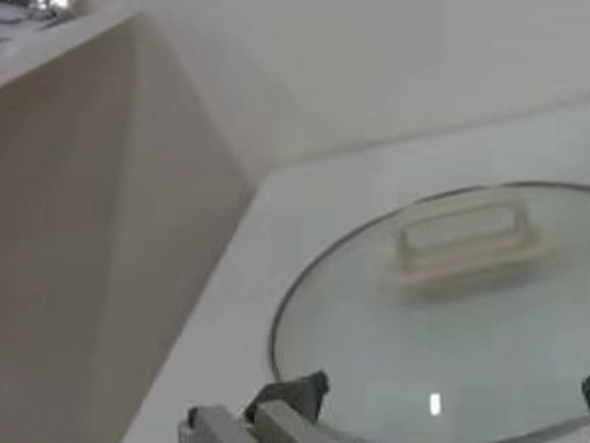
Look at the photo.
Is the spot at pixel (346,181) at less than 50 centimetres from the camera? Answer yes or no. No
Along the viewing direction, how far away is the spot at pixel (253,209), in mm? It's about 673 millimetres away.
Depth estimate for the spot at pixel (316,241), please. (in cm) 56.9 centimetres or so.
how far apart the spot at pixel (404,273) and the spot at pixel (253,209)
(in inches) 10.8 inches or so.
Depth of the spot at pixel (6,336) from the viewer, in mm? 979 millimetres, roughly.
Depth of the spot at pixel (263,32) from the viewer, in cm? 69.4 centimetres or so.
